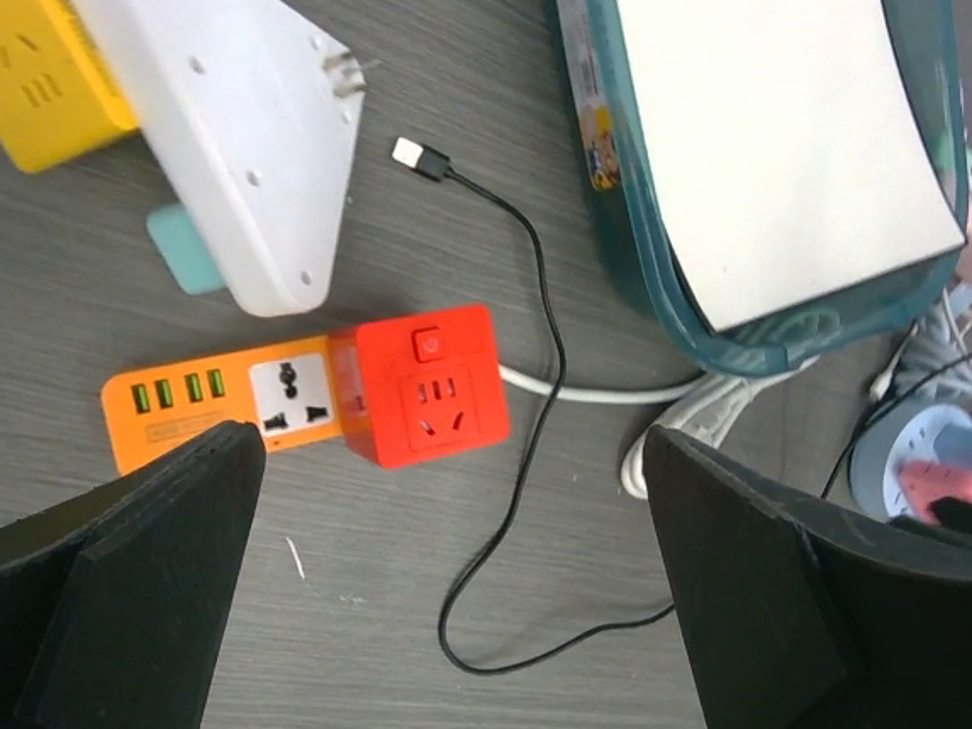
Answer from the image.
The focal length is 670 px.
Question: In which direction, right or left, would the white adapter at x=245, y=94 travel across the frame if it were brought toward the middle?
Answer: right

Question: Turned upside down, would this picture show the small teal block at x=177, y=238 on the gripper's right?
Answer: yes

